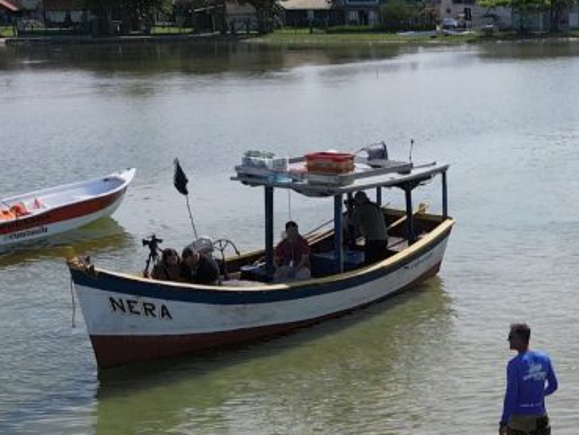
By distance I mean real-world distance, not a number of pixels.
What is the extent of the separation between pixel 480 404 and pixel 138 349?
5.33 meters

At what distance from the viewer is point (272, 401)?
578 inches

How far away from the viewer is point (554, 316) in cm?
1795

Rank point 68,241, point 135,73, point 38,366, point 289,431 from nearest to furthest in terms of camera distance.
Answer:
1. point 289,431
2. point 38,366
3. point 68,241
4. point 135,73

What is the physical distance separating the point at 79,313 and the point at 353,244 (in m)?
5.45

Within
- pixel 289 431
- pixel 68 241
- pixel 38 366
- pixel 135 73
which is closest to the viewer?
pixel 289 431

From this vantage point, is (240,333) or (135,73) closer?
(240,333)

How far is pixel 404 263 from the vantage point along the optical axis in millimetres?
19078

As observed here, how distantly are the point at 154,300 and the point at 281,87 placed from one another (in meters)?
50.6

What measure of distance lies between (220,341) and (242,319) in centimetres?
50

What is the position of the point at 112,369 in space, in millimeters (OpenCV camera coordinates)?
(-2735, 2357, 15934)

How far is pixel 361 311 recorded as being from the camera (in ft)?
61.7

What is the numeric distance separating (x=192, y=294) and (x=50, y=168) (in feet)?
70.4

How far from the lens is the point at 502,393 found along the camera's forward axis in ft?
47.2

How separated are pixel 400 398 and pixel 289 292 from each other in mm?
3163

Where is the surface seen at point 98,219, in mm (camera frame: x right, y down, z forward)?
(-5008, 58, 27299)

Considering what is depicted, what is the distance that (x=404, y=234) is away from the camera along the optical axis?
70.8 feet

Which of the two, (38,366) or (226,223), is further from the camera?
(226,223)

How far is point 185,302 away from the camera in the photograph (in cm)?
1589

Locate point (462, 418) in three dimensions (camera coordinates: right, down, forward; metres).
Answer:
(2.31, 2.69, 13.59)

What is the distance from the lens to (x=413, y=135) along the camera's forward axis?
4159 cm

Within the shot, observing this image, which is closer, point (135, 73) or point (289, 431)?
point (289, 431)

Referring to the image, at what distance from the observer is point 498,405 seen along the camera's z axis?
45.6 feet
